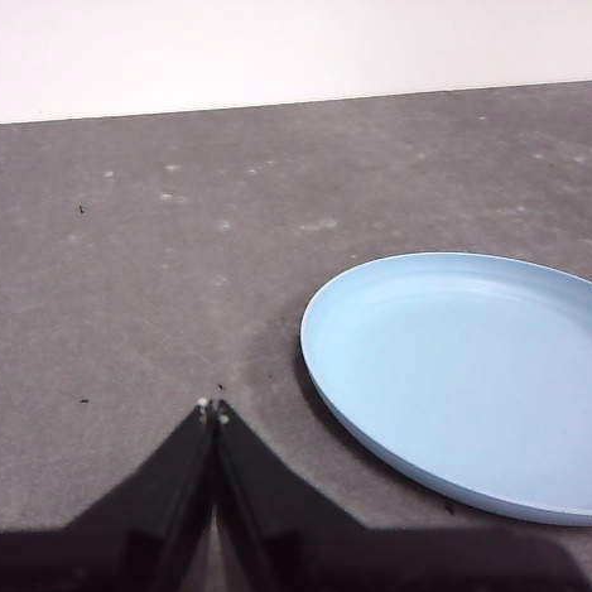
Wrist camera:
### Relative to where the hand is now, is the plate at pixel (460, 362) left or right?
Right

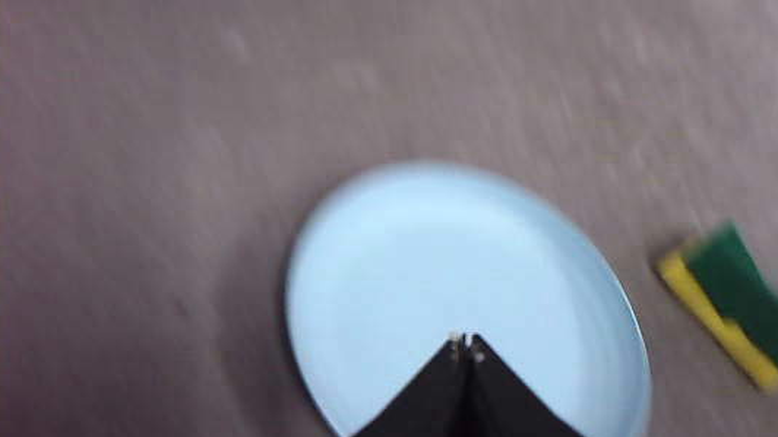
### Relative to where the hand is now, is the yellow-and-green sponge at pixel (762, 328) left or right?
Right

